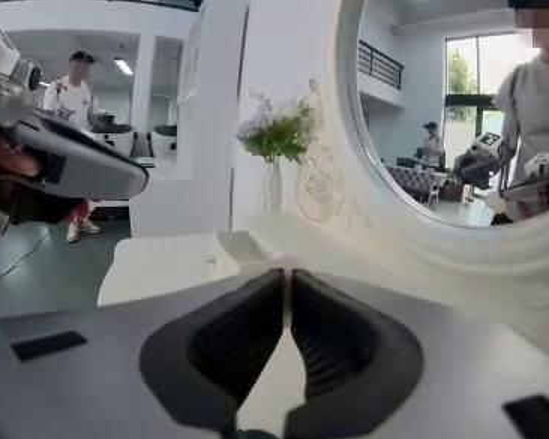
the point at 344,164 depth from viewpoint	0.379 meters
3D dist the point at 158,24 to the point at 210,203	2.736 meters
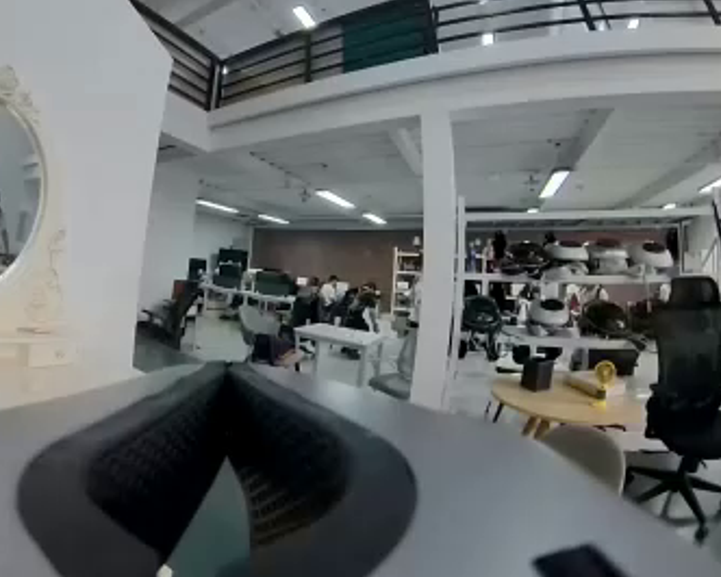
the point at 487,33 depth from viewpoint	2.391 meters
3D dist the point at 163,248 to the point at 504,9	4.876 meters
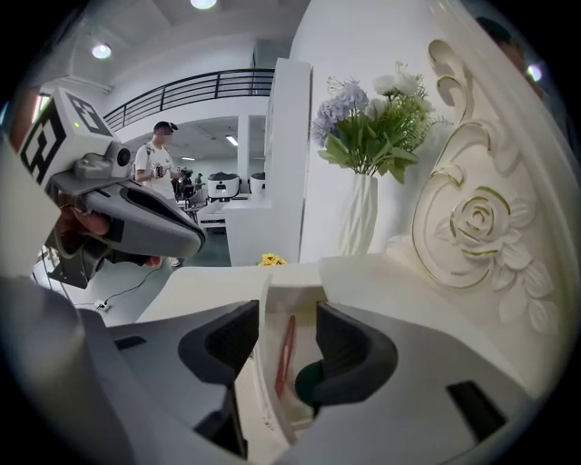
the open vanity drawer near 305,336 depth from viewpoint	0.151 meters
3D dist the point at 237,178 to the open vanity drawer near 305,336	2.386 meters
